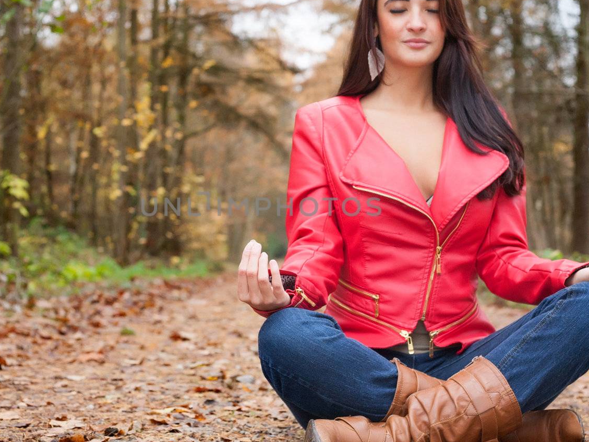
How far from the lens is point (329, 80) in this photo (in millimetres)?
16848

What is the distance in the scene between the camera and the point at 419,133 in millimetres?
2889

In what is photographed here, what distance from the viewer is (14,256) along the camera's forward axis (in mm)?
7743

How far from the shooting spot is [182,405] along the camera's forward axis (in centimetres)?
330

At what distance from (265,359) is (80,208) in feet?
48.4

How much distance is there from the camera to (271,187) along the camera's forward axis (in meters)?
27.0

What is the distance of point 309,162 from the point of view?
273 cm

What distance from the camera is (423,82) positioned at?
298 centimetres

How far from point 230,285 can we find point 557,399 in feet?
31.4

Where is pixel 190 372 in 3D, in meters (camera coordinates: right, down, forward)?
(-0.62, 0.90, 4.20)

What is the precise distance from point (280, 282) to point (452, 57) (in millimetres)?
1308

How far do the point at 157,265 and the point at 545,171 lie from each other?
31.2ft

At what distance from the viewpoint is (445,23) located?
285 centimetres

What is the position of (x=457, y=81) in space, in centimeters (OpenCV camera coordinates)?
(67, -58, 293)

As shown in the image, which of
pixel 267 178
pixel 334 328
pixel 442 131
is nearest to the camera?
pixel 334 328

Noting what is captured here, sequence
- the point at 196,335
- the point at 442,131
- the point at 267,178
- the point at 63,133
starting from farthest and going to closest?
the point at 267,178, the point at 63,133, the point at 196,335, the point at 442,131

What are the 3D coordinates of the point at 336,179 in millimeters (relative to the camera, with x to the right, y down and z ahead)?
(156, -155, 2655)

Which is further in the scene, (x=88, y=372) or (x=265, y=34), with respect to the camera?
(x=265, y=34)

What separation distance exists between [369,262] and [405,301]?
194 millimetres

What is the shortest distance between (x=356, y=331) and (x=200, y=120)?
51.3 feet

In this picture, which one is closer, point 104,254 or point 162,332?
point 162,332

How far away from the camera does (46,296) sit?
6523mm

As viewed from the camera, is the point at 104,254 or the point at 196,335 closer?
the point at 196,335
